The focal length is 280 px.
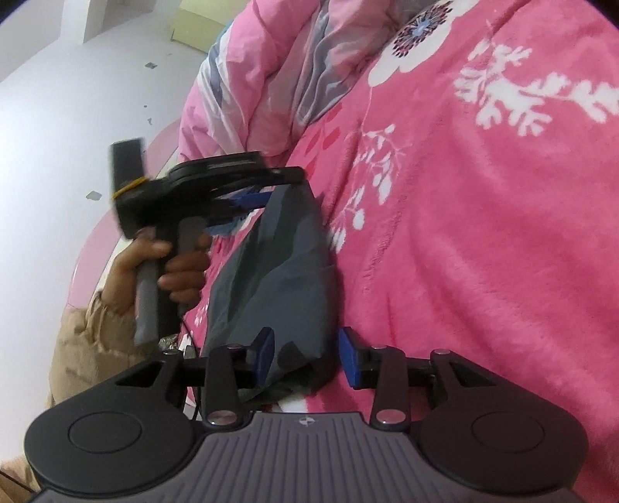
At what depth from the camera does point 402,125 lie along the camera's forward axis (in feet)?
0.710

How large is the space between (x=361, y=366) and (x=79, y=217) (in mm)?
1511

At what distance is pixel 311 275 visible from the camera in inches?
7.12

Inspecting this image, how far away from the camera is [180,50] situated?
1.742 metres

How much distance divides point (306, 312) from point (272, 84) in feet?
1.618

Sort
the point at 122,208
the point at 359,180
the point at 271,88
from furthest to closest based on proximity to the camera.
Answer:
the point at 271,88 → the point at 359,180 → the point at 122,208

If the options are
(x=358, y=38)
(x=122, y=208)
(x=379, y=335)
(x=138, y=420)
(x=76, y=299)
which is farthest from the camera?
(x=76, y=299)

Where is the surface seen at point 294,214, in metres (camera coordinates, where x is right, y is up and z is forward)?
(-0.010, 0.045, 0.258)

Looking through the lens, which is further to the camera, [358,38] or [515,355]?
[358,38]

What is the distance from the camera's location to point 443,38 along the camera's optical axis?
216 millimetres

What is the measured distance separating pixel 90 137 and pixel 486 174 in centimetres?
184.3

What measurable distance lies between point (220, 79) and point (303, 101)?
17.6 cm

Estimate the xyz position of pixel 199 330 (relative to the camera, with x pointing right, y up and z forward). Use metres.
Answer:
(-0.249, -0.155, 0.629)

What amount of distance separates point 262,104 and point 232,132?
0.275 feet

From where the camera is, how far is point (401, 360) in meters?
0.084

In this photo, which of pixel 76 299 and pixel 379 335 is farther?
pixel 76 299

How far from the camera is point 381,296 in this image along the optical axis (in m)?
0.153

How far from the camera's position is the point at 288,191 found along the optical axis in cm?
27.8

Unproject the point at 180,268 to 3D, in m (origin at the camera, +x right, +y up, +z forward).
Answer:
(-0.103, -0.003, 0.222)

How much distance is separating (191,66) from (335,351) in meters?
2.445

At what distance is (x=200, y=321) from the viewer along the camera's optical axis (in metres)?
0.655

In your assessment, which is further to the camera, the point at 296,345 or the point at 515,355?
the point at 296,345

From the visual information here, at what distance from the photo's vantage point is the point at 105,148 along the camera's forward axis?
1230 mm
